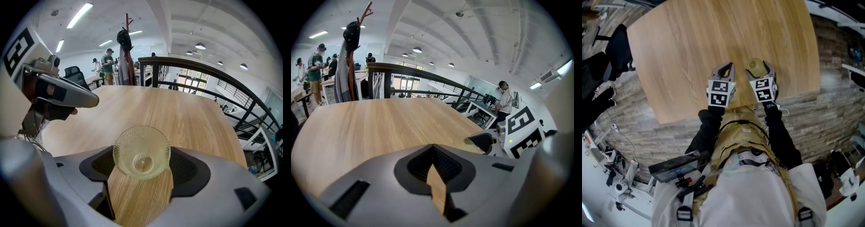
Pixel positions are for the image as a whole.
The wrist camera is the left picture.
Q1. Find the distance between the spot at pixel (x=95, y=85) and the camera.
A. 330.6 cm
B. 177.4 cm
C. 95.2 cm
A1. A

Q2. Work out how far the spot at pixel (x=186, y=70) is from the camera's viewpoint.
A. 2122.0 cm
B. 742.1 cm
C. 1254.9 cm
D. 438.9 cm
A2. D

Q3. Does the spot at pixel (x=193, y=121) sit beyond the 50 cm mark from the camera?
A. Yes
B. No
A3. B

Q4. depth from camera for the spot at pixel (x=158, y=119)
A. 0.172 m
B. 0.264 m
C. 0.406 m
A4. B

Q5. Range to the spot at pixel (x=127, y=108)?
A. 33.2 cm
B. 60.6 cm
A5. A

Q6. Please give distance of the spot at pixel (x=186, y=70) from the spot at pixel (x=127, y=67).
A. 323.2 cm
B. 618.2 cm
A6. B

